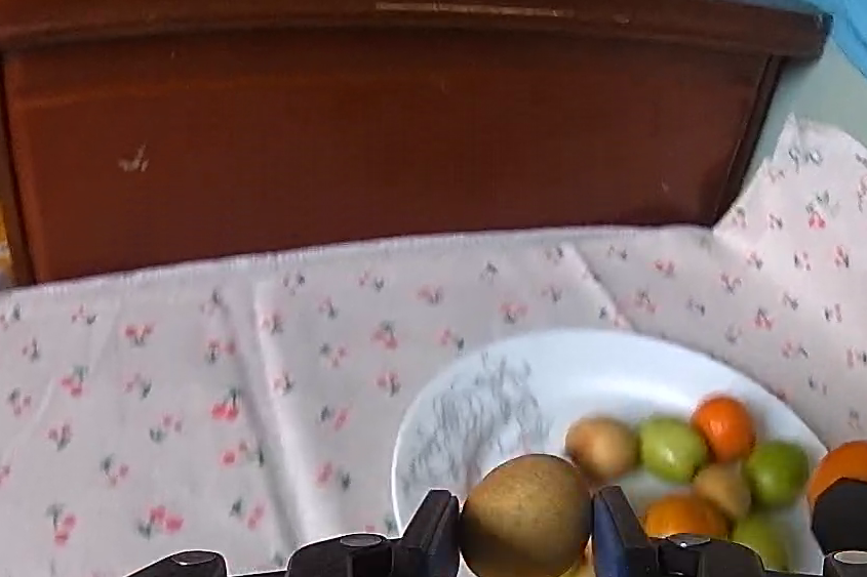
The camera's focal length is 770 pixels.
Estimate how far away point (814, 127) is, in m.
0.45
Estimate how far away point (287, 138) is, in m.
0.36
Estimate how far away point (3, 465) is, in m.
0.26
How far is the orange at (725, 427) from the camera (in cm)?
34.6
